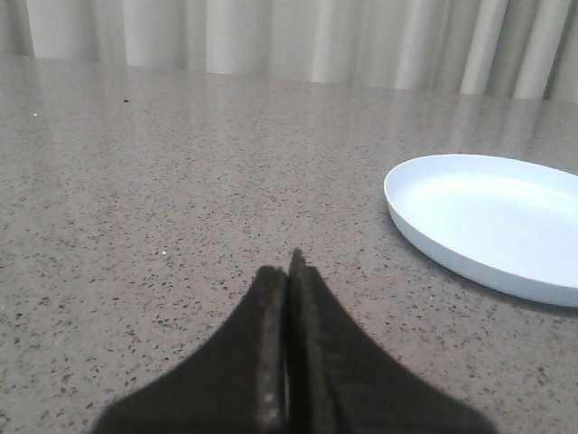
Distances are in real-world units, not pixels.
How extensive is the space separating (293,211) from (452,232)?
0.360 feet

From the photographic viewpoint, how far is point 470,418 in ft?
0.20

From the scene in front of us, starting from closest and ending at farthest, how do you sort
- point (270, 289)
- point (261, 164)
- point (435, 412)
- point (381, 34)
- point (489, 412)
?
point (435, 412) < point (270, 289) < point (489, 412) < point (261, 164) < point (381, 34)

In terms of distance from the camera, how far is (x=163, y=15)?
709 millimetres

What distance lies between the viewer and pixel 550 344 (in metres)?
0.21

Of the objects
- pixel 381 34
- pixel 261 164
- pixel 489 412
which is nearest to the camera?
pixel 489 412

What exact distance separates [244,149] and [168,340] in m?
0.25

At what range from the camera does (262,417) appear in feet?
0.19

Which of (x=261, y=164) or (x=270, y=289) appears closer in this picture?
(x=270, y=289)

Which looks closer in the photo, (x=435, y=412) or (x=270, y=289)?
(x=435, y=412)

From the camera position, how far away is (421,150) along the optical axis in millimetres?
455

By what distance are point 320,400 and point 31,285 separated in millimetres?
207

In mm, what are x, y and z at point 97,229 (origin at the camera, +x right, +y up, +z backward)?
(-120, -20, -277)

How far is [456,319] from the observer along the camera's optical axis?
0.22 m

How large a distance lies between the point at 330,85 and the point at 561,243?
473 mm

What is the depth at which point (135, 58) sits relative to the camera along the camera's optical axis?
0.72 metres

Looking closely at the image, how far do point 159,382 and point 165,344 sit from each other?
0.459 feet

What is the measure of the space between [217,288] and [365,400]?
17.7 cm

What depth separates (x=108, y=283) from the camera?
0.23 meters

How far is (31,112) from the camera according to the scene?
47.7 centimetres

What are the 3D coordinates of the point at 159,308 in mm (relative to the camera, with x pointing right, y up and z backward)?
(-63, -54, -216)

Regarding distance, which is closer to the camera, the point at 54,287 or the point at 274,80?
the point at 54,287

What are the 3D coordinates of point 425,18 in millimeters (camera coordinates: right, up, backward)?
(204, 267, -668)
